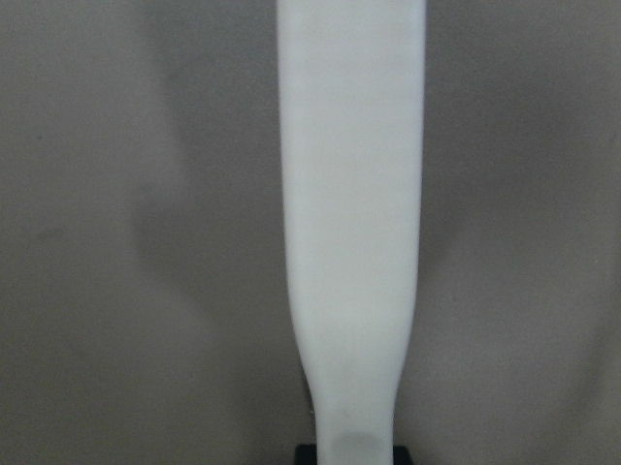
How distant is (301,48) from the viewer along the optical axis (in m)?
0.108

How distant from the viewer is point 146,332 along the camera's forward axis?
0.682 feet

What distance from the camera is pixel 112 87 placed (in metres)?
0.187

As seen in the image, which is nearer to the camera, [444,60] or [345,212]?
[345,212]

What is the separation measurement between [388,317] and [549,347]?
0.128m

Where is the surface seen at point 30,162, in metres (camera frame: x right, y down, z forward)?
(-0.122, -0.030, 0.194)

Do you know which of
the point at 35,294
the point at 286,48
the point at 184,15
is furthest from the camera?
the point at 35,294

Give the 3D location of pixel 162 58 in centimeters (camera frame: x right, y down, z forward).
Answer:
(-6.1, -7.1, 18.4)

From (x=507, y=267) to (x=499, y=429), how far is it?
0.080 metres

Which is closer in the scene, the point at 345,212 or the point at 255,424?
the point at 345,212

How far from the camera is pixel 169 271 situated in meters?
0.202

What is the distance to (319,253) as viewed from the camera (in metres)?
0.115

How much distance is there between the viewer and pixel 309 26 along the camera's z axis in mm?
106

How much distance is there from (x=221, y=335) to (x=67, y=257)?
7.8 cm

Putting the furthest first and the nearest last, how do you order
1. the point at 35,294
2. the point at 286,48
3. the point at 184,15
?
the point at 35,294 > the point at 184,15 > the point at 286,48

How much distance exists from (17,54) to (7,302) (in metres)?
0.110

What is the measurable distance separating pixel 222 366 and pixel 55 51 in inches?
6.06

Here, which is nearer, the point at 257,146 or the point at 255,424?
the point at 257,146

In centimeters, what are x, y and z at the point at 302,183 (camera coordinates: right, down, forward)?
(-0.2, -1.2, 11.3)

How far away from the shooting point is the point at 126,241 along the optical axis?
19.9cm

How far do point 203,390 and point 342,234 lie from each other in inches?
5.42

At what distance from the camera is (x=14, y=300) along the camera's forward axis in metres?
0.207

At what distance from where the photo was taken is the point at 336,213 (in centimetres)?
11.3
